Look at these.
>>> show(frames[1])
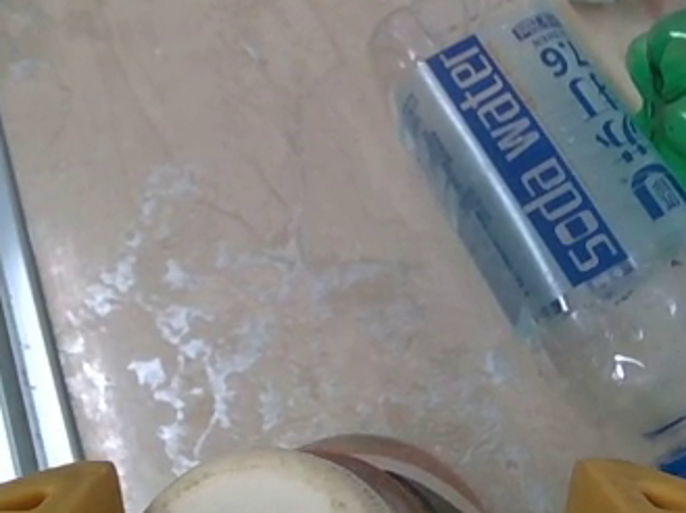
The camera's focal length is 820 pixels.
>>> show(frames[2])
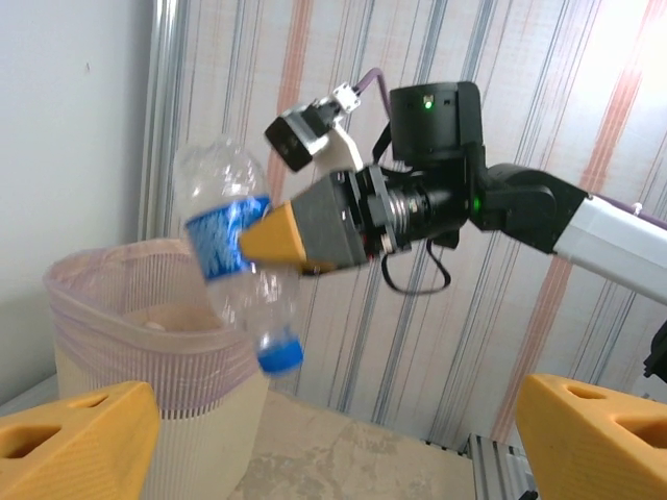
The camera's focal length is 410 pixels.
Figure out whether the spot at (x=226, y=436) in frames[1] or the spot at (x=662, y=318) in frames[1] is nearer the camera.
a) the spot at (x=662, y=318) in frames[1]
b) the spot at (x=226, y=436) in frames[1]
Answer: a)
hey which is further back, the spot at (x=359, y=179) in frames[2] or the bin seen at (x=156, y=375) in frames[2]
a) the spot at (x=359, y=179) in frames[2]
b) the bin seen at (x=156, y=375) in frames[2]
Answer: b)
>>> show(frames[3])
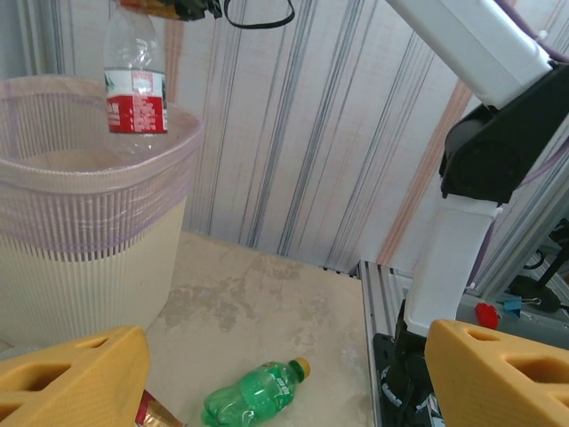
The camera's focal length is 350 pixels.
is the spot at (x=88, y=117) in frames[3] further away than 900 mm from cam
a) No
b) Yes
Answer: a)
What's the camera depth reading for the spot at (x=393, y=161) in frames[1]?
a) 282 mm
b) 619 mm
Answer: a)
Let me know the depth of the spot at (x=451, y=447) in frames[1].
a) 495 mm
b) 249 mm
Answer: b)
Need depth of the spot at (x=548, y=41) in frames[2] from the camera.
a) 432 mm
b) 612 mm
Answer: b)
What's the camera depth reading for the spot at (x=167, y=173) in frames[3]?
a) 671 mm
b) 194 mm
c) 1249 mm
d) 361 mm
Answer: d)
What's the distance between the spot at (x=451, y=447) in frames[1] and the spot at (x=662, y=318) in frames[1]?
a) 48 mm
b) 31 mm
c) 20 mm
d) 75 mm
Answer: d)
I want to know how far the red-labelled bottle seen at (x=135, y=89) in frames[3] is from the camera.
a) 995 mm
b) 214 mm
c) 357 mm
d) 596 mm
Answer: c)
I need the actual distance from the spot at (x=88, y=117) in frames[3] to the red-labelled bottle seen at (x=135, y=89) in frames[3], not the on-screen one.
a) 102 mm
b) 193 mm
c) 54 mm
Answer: b)
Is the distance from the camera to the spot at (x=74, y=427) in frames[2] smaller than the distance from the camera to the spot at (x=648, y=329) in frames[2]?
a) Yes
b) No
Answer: a)
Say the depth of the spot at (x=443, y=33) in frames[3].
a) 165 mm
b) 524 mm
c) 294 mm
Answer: c)
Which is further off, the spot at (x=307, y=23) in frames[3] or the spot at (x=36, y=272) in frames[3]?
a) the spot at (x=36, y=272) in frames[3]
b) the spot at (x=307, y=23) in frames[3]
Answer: b)
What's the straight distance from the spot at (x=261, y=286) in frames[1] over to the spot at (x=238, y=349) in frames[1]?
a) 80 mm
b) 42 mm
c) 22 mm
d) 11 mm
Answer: c)
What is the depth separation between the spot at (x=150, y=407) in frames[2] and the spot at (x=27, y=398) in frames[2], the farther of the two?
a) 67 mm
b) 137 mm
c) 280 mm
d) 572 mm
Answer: d)
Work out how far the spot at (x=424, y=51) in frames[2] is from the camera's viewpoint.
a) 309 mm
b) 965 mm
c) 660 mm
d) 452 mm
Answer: c)
